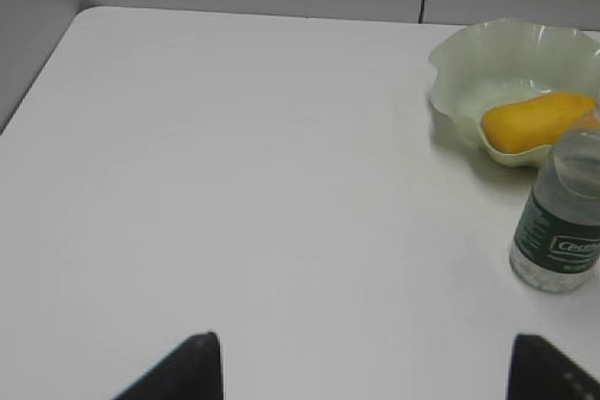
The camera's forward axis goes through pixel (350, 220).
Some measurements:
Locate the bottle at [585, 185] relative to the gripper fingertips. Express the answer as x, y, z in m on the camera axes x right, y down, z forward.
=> [0.143, -0.052, 0.245]
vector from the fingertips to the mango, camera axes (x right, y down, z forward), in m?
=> [0.140, -0.110, 0.385]
